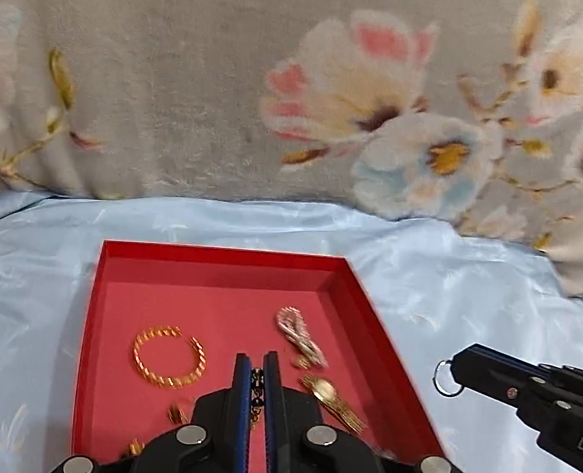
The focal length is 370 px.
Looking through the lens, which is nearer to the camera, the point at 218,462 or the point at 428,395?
the point at 218,462

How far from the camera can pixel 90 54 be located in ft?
0.962

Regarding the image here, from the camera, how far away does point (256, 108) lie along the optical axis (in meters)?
0.384

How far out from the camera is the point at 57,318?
0.264 meters

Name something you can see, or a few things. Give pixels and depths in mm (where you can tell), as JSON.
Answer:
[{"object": "floral grey cushion", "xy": [257, 58], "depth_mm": 342}, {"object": "pearl bracelet", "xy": [300, 335]}, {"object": "silver ring", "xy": [445, 377]}, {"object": "gold bangle", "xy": [168, 356]}, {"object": "gold watch", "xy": [328, 395], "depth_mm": 280}, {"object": "red tray", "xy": [382, 334], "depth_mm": 304}]

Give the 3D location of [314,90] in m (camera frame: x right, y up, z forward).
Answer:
(0.027, 0.159, 0.379)

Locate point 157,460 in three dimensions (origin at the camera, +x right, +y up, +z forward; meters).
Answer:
(-0.027, -0.046, 0.062)

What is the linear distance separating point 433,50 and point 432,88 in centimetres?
4.9

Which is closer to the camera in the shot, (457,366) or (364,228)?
(457,366)

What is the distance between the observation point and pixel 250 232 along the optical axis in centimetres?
43.1

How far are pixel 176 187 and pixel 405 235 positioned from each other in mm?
304

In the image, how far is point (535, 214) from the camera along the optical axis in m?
0.561

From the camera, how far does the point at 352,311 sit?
0.352 meters

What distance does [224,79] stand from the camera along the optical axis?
35.2cm

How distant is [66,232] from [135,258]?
95 mm

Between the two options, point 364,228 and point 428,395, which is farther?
point 364,228

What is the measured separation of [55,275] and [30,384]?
0.375 ft

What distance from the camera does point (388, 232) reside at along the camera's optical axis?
47.8 centimetres
